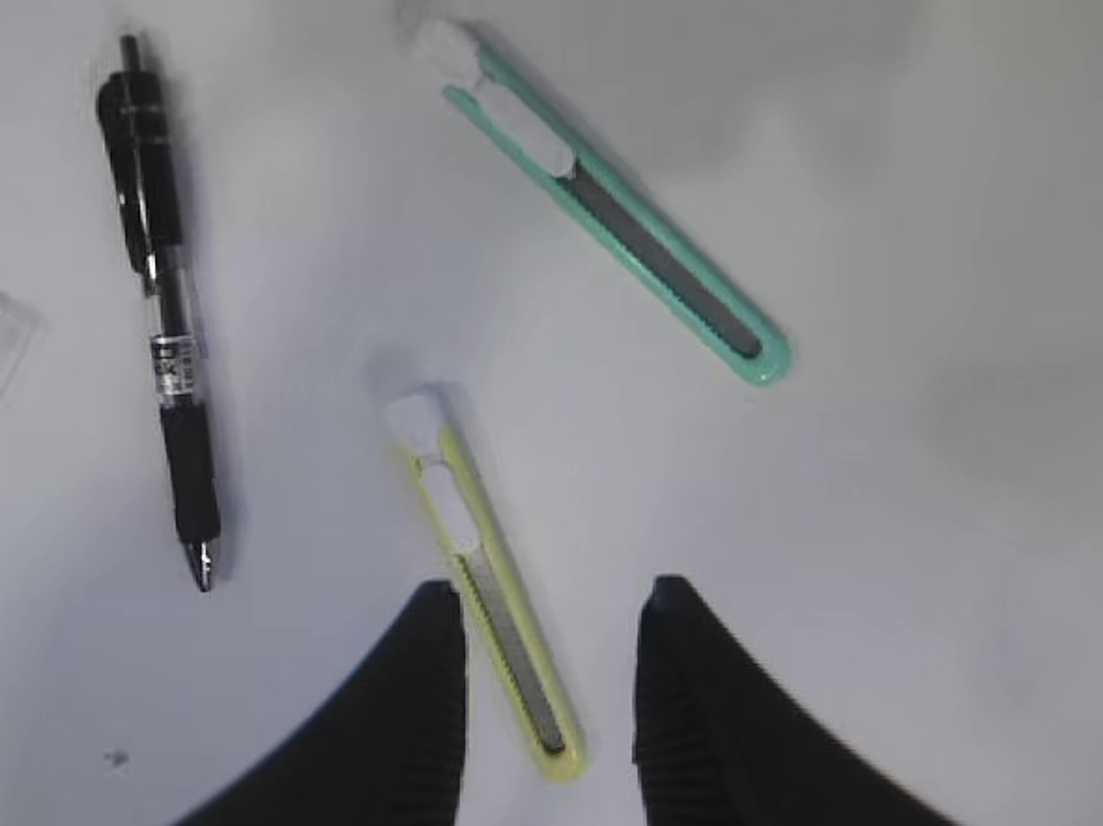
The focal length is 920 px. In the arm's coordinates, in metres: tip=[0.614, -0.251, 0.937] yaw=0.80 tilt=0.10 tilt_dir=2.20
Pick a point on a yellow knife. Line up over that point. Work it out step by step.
Yellow knife: pixel (481, 580)
Going straight down, the gripper lands at: (527, 343)
Offset right in the picture ≈ -0.013 m
Offset up in the picture ≈ -0.067 m
Picture right, in the arm's axes = (cos(yaw), sin(yaw)) = (cos(0.80), sin(0.80)) = (0.697, 0.717)
Picture up, in the arm's axes = (-sin(yaw), cos(yaw)) = (-0.717, 0.697)
Move = offset right · picture right + offset up · picture up = -0.013 · (0.697, 0.717) + (-0.067) · (-0.717, 0.697) = (0.039, -0.056) m
Target = tip + move = (0.614, -0.251) + (0.039, -0.056) = (0.653, -0.307) m
Length of the move = √(0.039² + (-0.056)²) = 0.068 m
Already lined up (within 0.02 m)? 0.068 ≥ 0.02, so no
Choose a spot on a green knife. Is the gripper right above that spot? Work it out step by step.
Green knife: pixel (608, 200)
Going straight down, the gripper lands at: (527, 343)
Offset right in the picture ≈ 0.021 m
Offset up in the picture ≈ 0.039 m
Picture right, in the arm's axes = (cos(yaw), sin(yaw)) = (cos(0.80), sin(0.80)) = (0.697, 0.717)
Picture up, in the arm's axes = (-sin(yaw), cos(yaw)) = (-0.717, 0.697)
Move = offset right · picture right + offset up · picture up = 0.021 · (0.697, 0.717) + 0.039 · (-0.717, 0.697) = (-0.013, 0.042) m
Target = tip + move = (0.614, -0.251) + (-0.013, 0.042) = (0.601, -0.209) m
Length of the move = √((-0.013)² + 0.042²) = 0.044 m
Lined up (within 0.02 m)? 0.044 ≥ 0.02, so no
